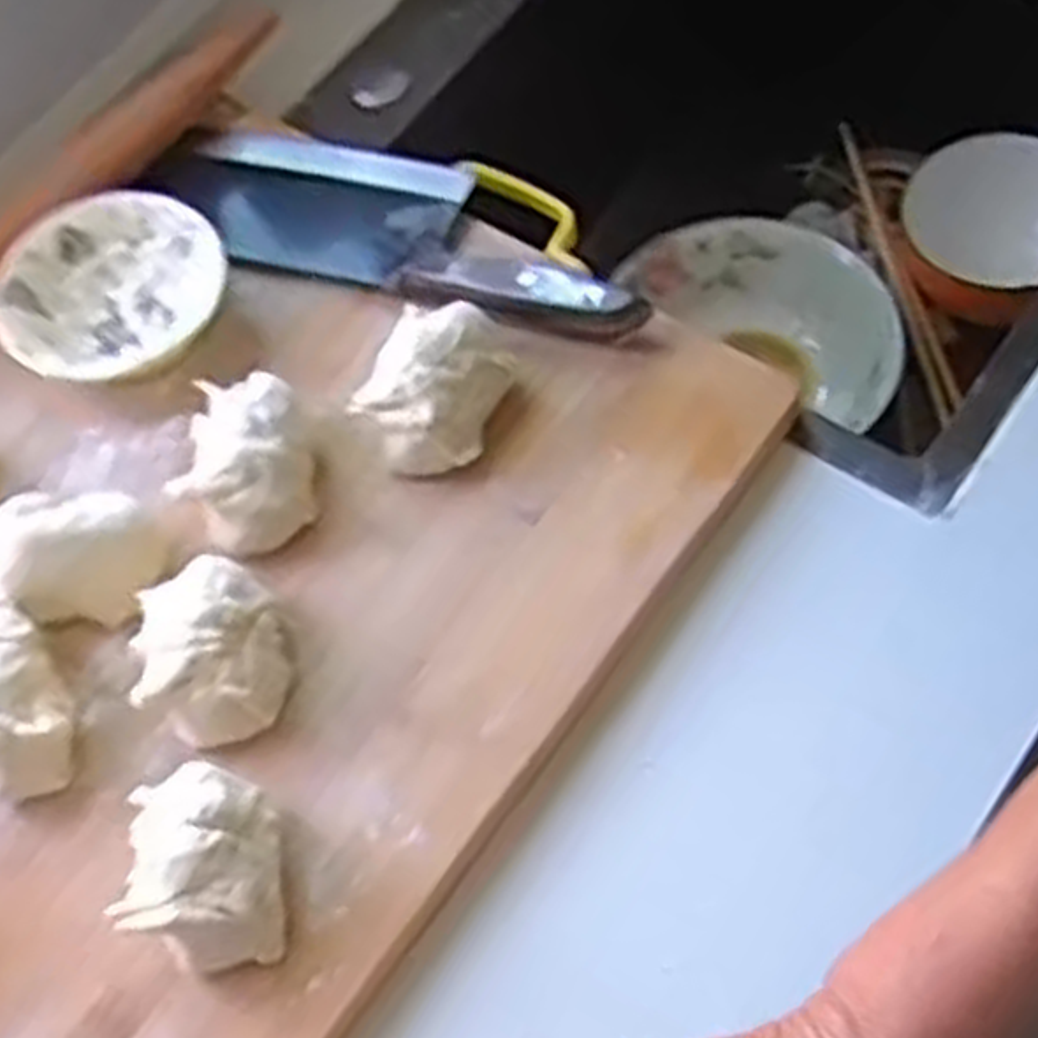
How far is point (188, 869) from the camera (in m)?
0.531
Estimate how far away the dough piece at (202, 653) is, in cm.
59.6
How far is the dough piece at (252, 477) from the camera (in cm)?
63.1
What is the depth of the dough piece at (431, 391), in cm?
64.4
